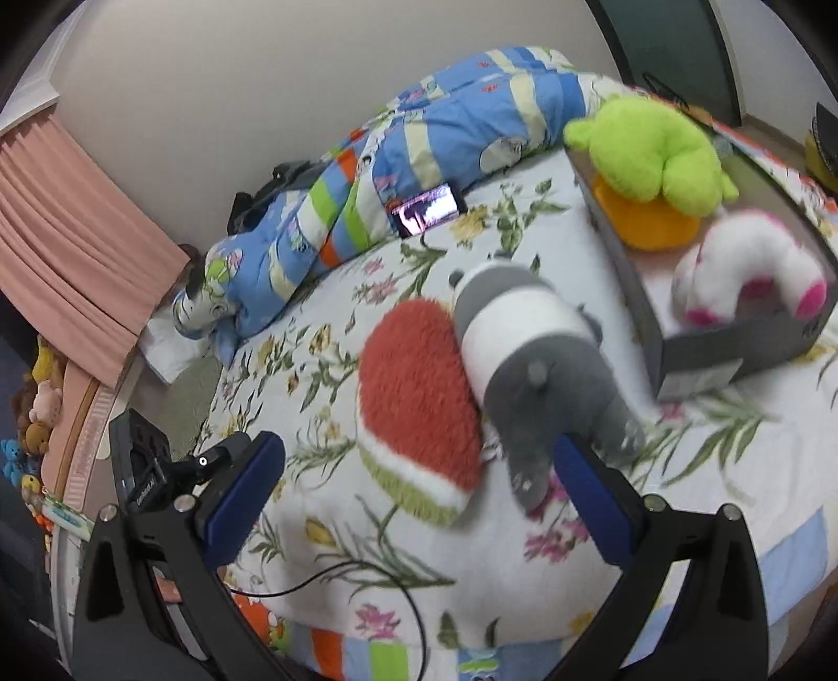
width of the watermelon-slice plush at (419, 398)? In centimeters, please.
roughly 10.8 centimeters
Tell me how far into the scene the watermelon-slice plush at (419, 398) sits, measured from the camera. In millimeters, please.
roughly 266 millimeters
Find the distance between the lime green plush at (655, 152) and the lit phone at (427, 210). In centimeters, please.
roughly 52.1 centimeters
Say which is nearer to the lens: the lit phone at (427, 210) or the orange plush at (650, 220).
the orange plush
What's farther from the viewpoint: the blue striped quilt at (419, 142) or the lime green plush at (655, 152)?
the blue striped quilt
